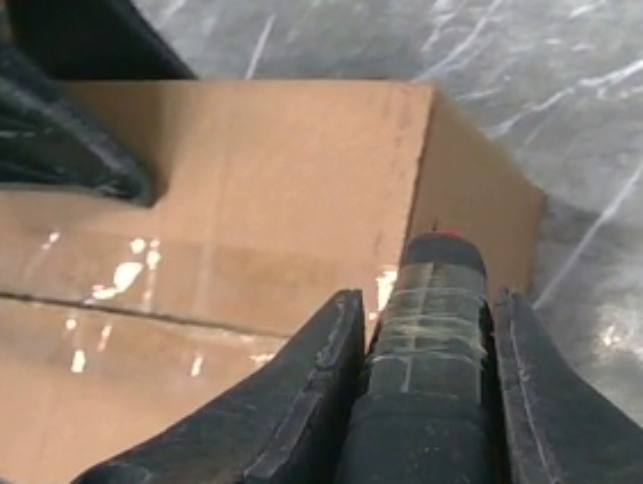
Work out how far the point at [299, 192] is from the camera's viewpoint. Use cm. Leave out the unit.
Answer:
27.8
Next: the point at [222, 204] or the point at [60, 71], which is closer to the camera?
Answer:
point at [222, 204]
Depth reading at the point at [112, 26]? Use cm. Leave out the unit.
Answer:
32.8
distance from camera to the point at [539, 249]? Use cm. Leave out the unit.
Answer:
34.0
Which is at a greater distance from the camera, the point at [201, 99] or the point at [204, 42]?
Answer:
point at [204, 42]
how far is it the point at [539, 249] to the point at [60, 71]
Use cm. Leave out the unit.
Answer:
19.3
